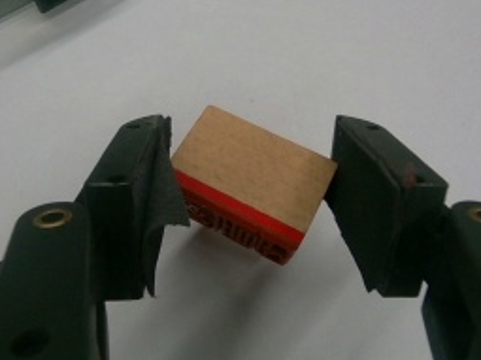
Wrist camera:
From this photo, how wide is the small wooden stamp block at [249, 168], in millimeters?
Best guess: 36 millimeters.
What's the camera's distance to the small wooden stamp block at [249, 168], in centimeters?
10.0 centimeters.
